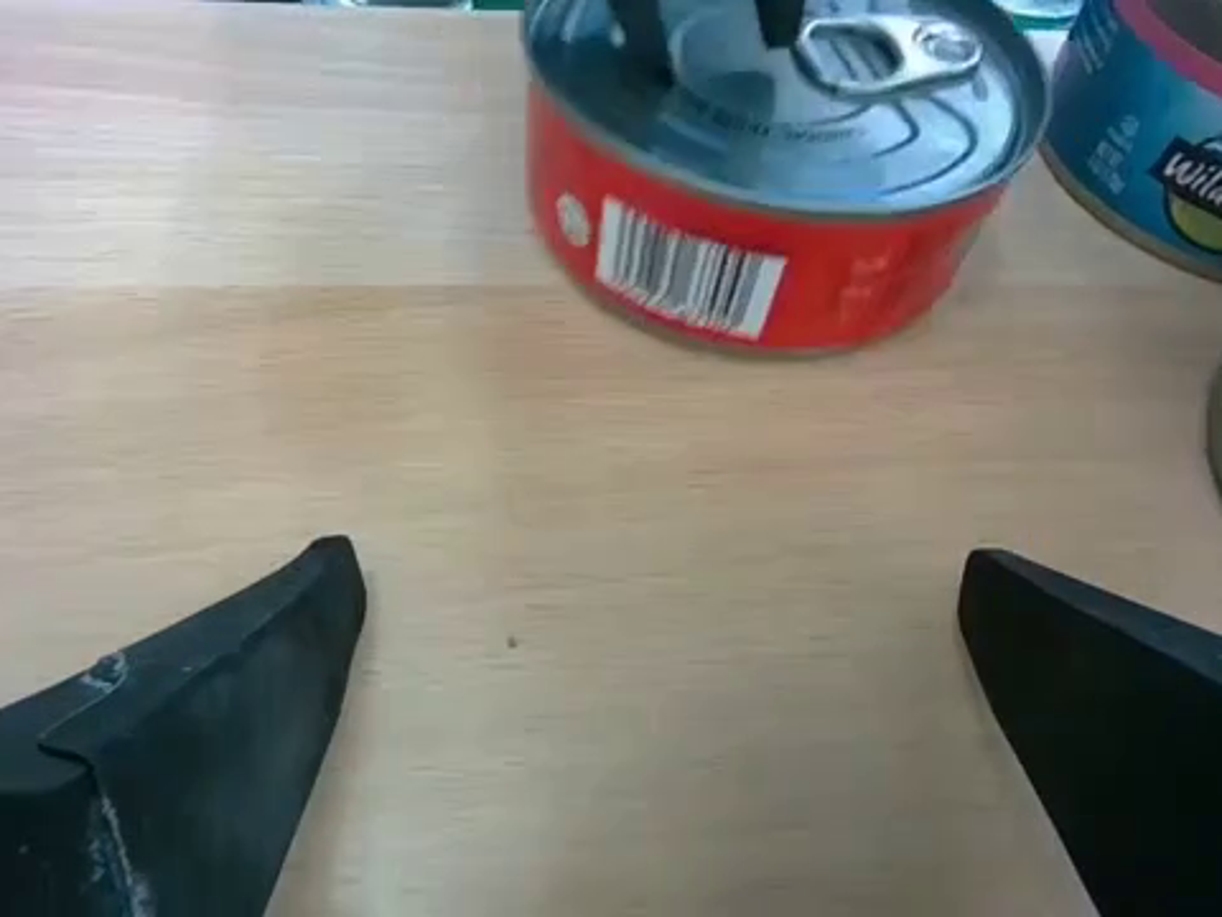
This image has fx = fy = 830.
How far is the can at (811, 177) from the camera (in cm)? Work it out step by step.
True size ~ 7.3 cm
Opposite edges: (528, 177), (1009, 177)
Size in pixels = 1009 - 528 = 481 px
Depth = focal length * true size / size in pixels = 830 * 7.3 / 481 = 12.6 cm
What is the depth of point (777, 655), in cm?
11.4
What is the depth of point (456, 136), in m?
0.155
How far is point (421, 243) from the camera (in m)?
0.139
